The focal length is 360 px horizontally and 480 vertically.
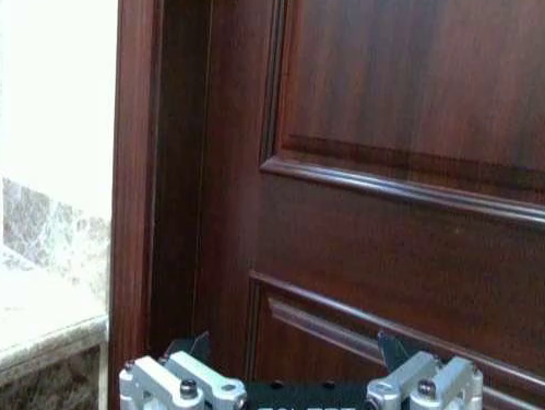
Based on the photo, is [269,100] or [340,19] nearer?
[340,19]

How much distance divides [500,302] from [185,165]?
0.467 metres

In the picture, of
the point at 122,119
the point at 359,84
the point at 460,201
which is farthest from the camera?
the point at 122,119

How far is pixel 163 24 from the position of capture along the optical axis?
52.4cm

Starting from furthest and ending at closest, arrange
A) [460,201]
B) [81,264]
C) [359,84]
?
[81,264]
[359,84]
[460,201]

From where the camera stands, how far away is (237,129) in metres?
0.584

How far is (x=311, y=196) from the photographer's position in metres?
0.526

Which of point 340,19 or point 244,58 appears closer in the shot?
point 340,19

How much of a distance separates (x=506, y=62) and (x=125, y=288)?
565 millimetres

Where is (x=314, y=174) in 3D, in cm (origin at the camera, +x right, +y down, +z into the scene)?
(6.1, -3.3, 52.2)

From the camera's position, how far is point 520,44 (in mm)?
393

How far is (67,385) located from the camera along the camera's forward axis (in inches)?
21.80

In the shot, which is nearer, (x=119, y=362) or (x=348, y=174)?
(x=348, y=174)

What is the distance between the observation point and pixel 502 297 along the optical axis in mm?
406

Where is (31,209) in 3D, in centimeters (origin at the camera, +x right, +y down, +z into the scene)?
(-46.7, 0.7, 69.3)

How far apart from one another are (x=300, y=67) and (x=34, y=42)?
1.754 ft

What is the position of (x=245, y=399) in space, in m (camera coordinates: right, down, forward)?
(-0.010, 0.055, 0.132)

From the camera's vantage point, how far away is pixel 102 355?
1.943ft

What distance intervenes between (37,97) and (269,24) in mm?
475

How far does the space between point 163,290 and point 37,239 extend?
29.5 centimetres

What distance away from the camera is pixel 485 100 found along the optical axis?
1.348ft

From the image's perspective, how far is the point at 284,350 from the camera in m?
0.559

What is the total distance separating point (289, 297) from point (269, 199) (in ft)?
0.392
